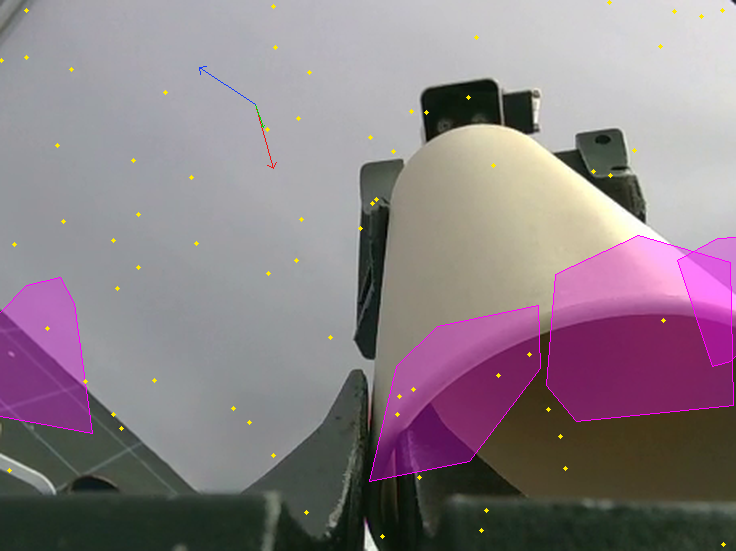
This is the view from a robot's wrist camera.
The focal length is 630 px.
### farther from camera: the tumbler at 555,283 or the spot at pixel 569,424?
the spot at pixel 569,424

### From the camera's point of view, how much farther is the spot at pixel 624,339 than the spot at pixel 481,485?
roughly 7.7 cm

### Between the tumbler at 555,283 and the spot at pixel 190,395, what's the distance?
roughly 84.4 cm

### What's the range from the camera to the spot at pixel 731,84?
roughly 77.6 cm

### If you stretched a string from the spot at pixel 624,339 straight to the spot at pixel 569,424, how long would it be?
roughly 2.6 cm

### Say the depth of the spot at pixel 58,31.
roughly 88.5 cm

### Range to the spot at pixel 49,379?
roughly 78.0 cm

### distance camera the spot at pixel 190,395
roughly 87.8 cm

